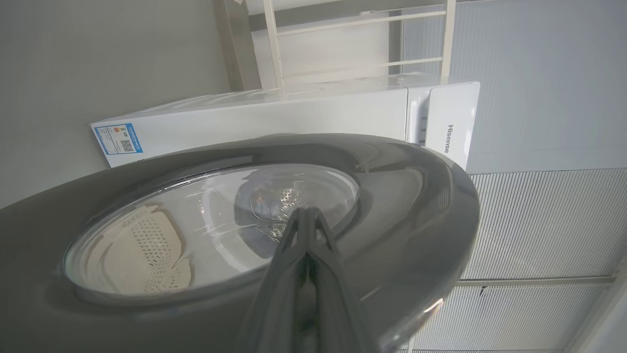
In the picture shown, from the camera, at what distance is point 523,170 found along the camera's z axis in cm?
111.8

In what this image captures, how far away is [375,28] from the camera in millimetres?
912

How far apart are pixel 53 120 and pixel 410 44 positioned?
1082 mm

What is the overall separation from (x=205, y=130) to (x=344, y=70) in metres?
0.677

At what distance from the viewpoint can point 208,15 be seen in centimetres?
86.6

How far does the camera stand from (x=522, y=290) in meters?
1.206

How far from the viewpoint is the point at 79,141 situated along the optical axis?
48.5 cm

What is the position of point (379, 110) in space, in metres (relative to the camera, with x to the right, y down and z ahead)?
(0.108, -0.099, 0.384)

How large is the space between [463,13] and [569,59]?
475 mm

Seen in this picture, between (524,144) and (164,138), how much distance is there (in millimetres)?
1412

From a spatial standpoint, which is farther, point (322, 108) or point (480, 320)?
point (480, 320)

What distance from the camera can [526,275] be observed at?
1.254m

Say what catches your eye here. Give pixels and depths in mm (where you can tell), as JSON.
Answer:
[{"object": "washing machine", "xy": [294, 113], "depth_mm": 418}, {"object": "door", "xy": [416, 205]}]

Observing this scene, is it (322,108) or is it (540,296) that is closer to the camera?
(322,108)

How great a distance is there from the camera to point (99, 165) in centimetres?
51.9

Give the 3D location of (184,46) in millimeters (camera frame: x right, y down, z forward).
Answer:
(-418, -411, 771)

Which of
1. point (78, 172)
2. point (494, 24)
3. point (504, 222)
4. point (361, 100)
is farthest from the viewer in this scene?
point (504, 222)

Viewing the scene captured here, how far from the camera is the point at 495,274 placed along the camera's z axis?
49.74 inches
